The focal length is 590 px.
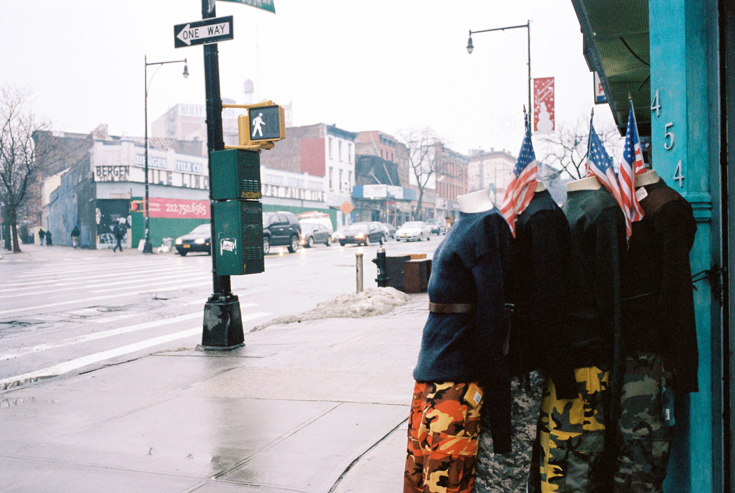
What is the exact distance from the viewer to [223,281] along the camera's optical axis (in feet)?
25.1

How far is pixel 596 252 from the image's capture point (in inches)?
108

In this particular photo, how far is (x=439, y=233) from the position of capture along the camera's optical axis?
59.4 m

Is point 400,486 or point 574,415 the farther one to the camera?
point 400,486

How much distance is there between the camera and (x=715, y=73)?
2.88 meters

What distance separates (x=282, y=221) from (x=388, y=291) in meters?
17.9

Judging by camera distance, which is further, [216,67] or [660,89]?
[216,67]

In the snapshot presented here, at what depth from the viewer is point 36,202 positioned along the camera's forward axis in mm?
65875

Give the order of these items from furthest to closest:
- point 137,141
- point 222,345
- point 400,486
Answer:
point 137,141 > point 222,345 > point 400,486

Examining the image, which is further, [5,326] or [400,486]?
[5,326]

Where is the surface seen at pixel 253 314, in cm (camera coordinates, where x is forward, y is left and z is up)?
(1145, 221, -131)

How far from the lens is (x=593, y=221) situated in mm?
2760

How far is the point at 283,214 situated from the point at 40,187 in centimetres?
4795

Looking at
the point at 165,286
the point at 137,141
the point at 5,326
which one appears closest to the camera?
the point at 5,326

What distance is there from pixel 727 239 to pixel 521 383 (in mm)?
1220

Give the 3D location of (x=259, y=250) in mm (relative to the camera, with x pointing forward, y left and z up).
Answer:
(7750, 1416, -48)

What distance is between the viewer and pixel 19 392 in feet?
20.0

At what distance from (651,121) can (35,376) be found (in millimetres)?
6886

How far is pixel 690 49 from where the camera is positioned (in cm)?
296

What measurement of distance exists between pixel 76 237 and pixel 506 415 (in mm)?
47415

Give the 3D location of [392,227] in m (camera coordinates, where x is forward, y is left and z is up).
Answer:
(48.41, -2.06, 1.55)

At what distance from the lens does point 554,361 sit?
2.66m

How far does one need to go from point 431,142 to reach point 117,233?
144 ft
